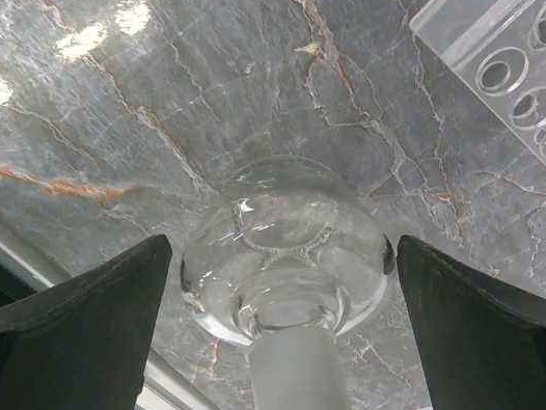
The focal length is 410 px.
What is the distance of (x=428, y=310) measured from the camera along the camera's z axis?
0.117 meters

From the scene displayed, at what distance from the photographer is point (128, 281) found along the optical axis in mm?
112

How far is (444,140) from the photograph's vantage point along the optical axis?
0.164m

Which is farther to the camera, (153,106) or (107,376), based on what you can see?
(153,106)

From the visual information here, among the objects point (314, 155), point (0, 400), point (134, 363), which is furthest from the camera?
point (314, 155)

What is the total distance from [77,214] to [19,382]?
0.423 feet

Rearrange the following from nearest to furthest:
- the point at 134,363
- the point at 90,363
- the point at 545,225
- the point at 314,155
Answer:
the point at 90,363 → the point at 134,363 → the point at 314,155 → the point at 545,225

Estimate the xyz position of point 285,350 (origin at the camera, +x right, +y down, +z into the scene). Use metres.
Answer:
(0.004, 0.042, 0.118)

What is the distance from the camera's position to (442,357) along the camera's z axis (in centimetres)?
10.7

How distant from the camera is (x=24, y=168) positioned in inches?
6.64

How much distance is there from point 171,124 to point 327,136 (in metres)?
0.061

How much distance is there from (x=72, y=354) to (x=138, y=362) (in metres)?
0.041

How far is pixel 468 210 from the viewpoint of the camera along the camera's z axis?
0.623 ft

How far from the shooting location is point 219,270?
0.131 meters

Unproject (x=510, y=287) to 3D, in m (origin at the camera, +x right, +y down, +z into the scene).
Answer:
(0.055, 0.019, 0.093)

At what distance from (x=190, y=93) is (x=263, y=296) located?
0.255 feet

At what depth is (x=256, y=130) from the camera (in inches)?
6.28

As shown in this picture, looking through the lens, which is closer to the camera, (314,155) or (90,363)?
(90,363)

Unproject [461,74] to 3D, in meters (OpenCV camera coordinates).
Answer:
(0.053, -0.037, 0.110)

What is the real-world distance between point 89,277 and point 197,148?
76 millimetres

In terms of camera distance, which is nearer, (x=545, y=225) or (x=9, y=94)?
(x=9, y=94)

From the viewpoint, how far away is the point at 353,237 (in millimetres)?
131

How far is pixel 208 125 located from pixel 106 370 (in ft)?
0.304
